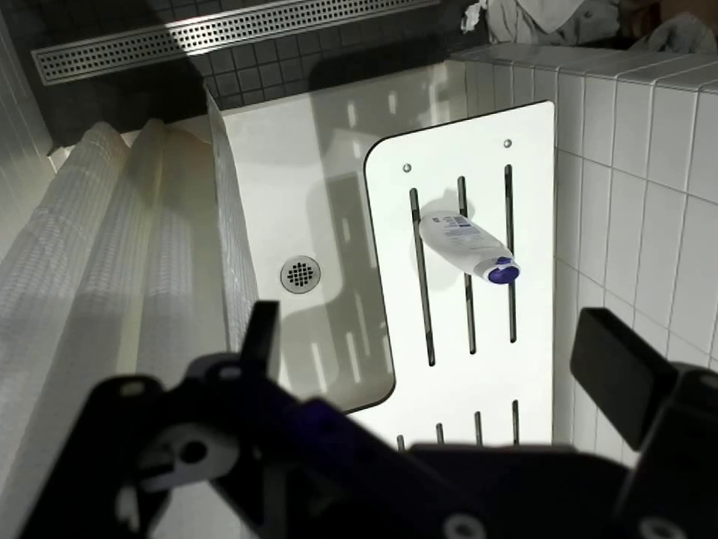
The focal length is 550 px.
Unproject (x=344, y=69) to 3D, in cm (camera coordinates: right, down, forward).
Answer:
(-3.4, -45.8, 125.2)

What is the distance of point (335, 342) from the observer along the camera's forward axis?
4.883ft

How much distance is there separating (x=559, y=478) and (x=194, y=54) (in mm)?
1228

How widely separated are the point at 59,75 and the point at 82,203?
648 millimetres

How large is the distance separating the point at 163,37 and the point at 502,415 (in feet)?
3.520

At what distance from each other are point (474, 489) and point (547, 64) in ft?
3.521

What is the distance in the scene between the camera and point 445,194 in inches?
37.44

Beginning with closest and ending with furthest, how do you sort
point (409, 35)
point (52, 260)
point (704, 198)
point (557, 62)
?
point (52, 260)
point (704, 198)
point (557, 62)
point (409, 35)

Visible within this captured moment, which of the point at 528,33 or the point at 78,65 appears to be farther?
the point at 528,33

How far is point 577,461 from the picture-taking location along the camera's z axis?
3.80 inches

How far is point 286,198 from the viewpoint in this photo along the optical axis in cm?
129.3

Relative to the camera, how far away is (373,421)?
112.3 cm

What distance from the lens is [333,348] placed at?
1.497 metres

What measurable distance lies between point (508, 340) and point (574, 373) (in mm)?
988

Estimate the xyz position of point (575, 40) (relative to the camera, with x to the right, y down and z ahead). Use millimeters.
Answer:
(499, -529, 1295)

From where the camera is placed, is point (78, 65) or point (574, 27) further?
point (574, 27)

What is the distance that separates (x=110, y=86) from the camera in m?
1.129

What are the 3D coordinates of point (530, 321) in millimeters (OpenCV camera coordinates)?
(341, 104, 1112)

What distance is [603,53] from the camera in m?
1.036

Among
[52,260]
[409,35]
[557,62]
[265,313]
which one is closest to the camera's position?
[265,313]

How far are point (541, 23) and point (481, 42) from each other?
5.35 inches

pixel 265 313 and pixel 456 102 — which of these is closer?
pixel 265 313

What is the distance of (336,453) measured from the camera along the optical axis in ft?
0.279
